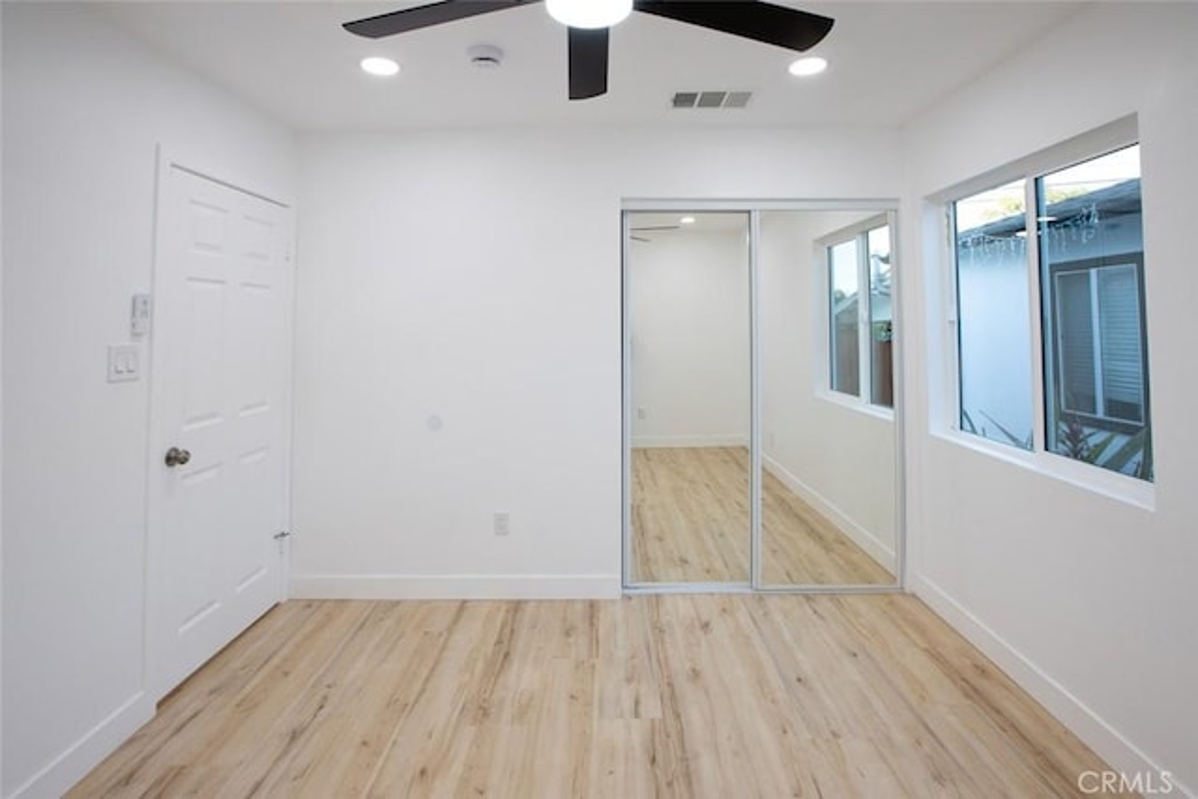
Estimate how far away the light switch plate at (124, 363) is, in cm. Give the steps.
Endpoints: (124, 343), (124, 382)
Physical span ≈ 13.4 cm
Span in the image = 382 − 343 = 39 px
Focal length ≈ 590 px
Distance = focal length × physical span ÷ span in the image = 590 × 13.4 ÷ 39 = 202.7 cm
